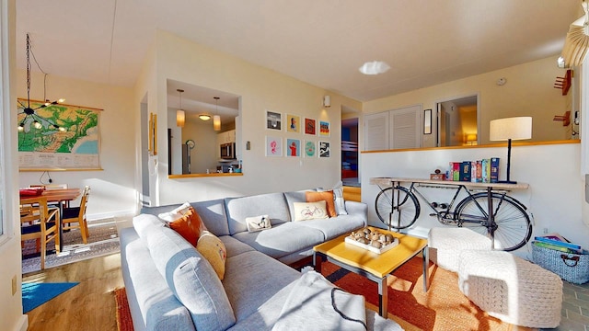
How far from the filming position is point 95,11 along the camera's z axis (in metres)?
2.65

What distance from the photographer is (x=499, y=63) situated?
3984 mm

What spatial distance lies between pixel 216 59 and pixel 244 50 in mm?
460

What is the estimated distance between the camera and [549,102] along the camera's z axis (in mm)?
3795

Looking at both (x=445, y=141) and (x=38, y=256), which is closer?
(x=38, y=256)

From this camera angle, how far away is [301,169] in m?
4.88

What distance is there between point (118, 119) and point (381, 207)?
591 centimetres

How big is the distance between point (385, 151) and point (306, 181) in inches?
68.9

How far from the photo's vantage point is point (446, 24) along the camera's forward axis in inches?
113

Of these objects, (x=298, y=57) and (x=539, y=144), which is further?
(x=298, y=57)

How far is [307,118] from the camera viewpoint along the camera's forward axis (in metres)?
4.95

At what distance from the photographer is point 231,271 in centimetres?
166

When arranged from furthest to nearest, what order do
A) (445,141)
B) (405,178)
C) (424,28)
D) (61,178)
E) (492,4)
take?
(445,141), (61,178), (405,178), (424,28), (492,4)

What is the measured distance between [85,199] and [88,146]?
2081 millimetres

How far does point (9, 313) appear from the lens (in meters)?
1.50

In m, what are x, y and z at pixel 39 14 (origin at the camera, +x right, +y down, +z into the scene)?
(-2.98, -1.77, 2.66)

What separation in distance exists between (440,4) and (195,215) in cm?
340

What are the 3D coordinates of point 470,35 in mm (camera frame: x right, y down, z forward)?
(2413, -1783, 3127)

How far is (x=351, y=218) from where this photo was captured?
3.13 meters

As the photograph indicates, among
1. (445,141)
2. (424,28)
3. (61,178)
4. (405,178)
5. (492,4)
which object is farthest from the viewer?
(445,141)

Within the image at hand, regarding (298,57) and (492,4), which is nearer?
(492,4)

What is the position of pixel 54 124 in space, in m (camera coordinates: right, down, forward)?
(-4.54, -0.78, 4.33)

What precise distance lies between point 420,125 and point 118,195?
23.1 feet
